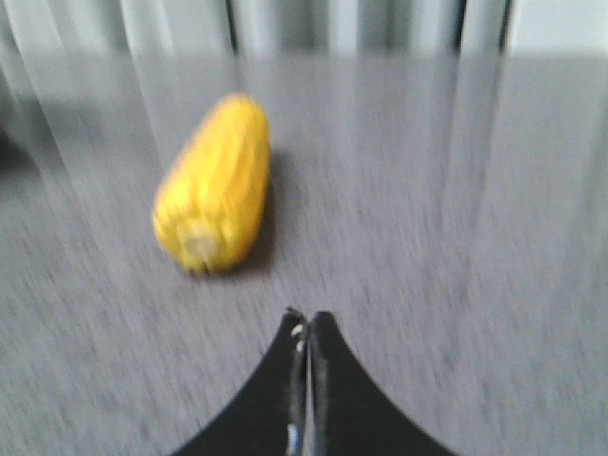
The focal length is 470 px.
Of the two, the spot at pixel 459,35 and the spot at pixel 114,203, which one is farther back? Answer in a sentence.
The spot at pixel 459,35 is further away.
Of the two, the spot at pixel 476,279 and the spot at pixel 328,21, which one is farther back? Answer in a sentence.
The spot at pixel 328,21 is further away.
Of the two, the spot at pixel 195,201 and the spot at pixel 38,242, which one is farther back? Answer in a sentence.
The spot at pixel 38,242 is further away.
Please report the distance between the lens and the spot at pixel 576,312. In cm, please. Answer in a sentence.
It's 21.7 cm away.
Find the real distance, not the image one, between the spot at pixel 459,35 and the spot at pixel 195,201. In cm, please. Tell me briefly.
Close to 54.3 cm.
